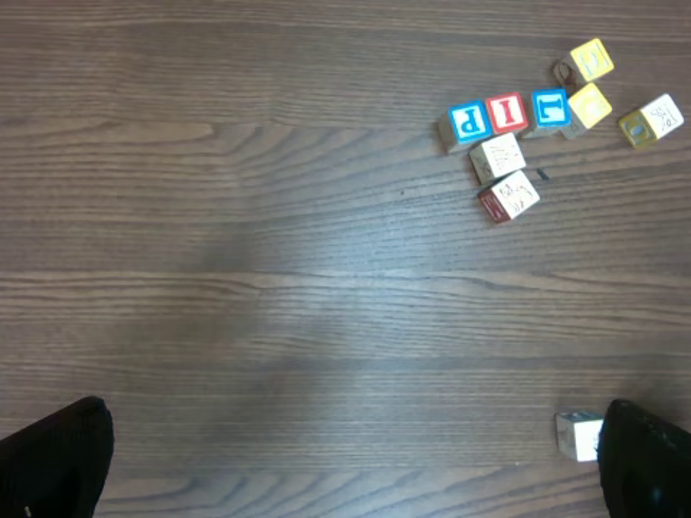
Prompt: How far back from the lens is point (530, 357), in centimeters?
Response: Depth: 39.8 centimeters.

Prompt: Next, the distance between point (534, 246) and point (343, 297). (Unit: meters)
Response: 0.173 meters

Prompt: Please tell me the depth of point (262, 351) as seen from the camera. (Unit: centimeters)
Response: 37.8 centimeters or so.

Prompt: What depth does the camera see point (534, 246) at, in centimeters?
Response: Its depth is about 40.5 centimeters.

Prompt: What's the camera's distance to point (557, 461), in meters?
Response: I'd say 0.395 meters.

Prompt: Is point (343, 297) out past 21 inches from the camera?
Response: No.

